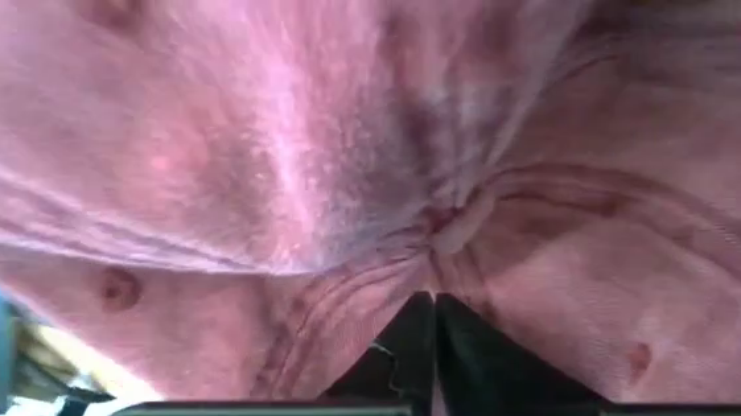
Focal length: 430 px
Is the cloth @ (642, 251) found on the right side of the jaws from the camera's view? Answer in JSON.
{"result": true}
